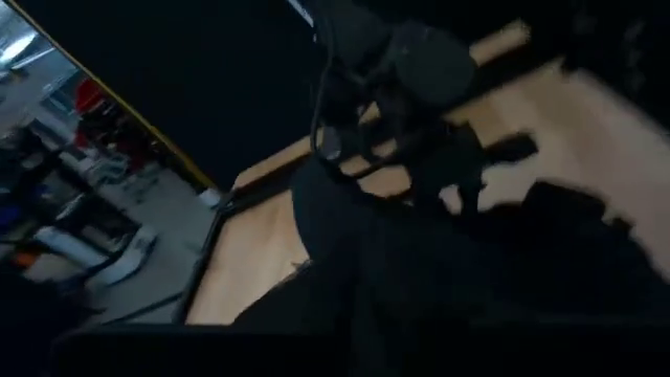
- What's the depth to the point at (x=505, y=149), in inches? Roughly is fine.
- ~13 inches
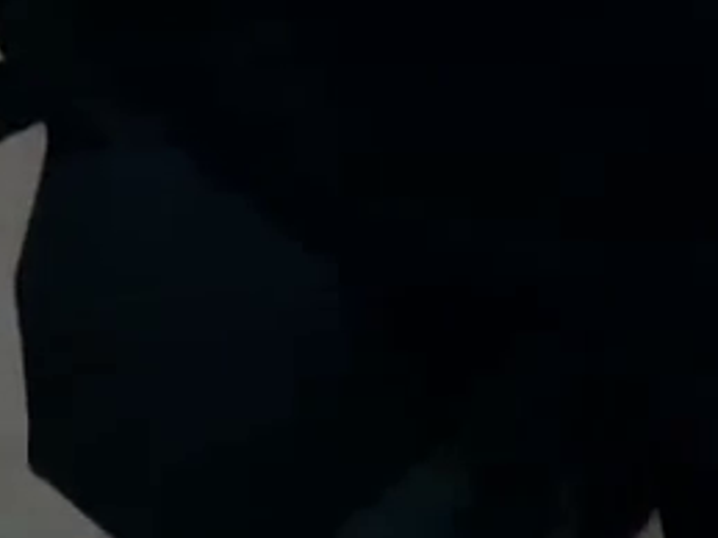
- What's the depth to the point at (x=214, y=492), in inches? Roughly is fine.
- ~7 inches
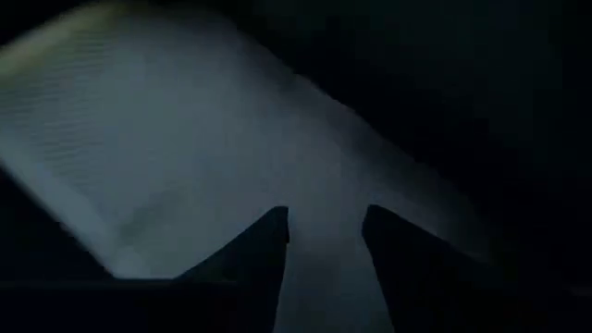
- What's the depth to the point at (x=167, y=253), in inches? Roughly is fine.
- ~5 inches
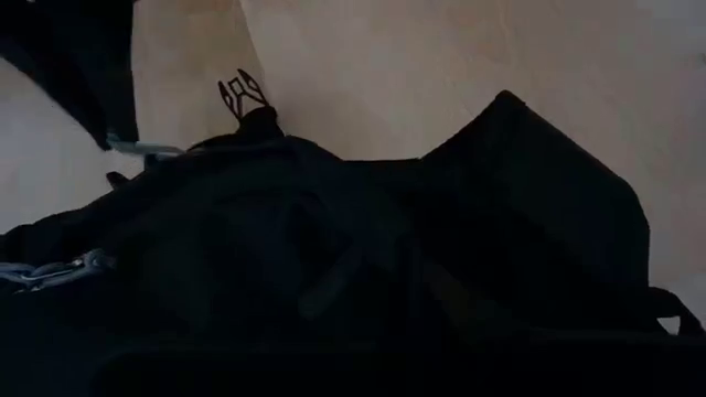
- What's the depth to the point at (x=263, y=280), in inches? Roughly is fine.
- ~7 inches
